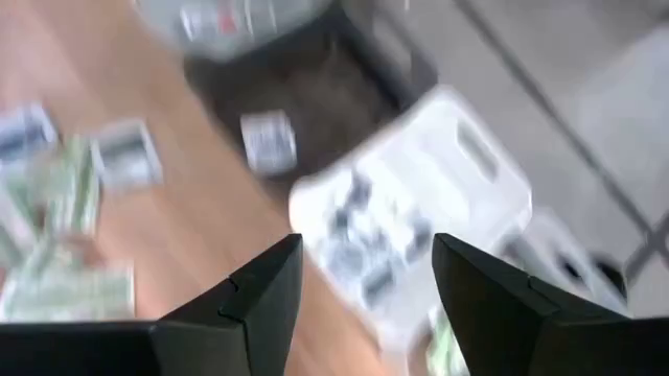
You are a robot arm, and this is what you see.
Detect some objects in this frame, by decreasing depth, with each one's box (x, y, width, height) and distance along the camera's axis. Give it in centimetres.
- dark gray plastic bin: [185, 1, 252, 201], 38.1 cm
- white plastic tray: [290, 87, 242, 265], 36.7 cm
- small white packet: [180, 1, 67, 41], 35.6 cm
- small white packet: [240, 111, 57, 64], 33.6 cm
- small white packet: [92, 119, 70, 72], 30.0 cm
- small white packet: [0, 102, 59, 68], 28.7 cm
- small white packet: [45, 137, 54, 99], 28.0 cm
- small white packet: [0, 267, 135, 56], 26.9 cm
- small white packet: [0, 184, 39, 83], 26.3 cm

